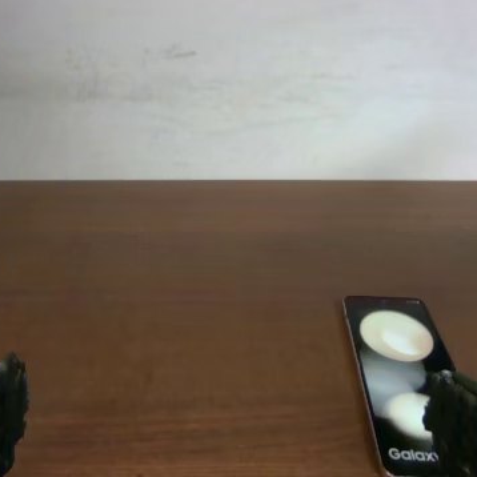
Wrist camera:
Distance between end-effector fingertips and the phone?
27.7 cm

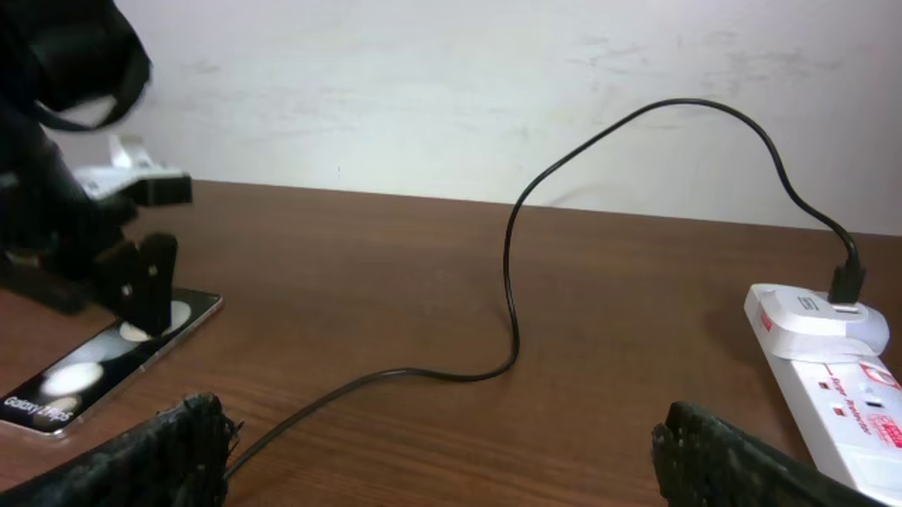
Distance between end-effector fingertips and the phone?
36.7 cm

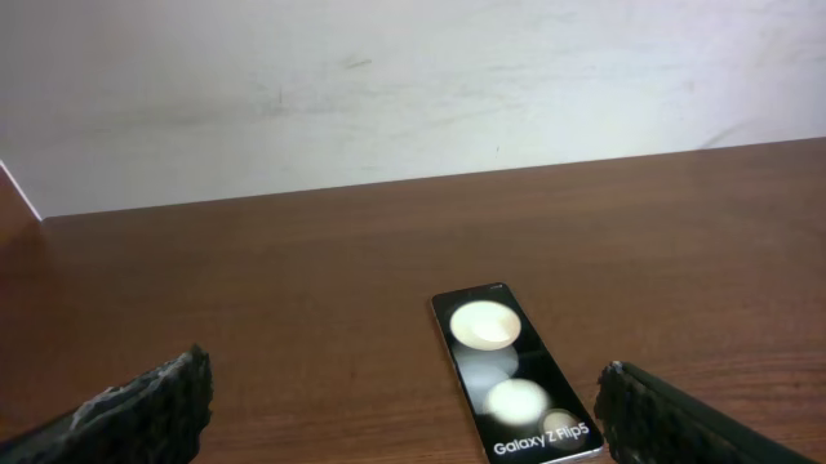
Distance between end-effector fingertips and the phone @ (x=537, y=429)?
20.3 cm

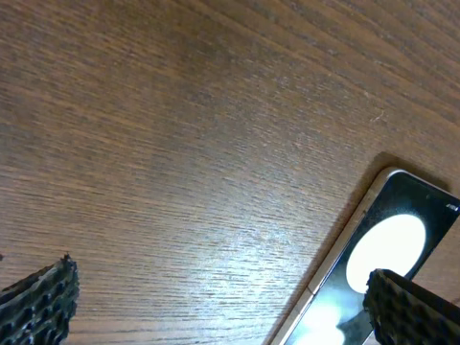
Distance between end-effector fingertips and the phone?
13.3 cm

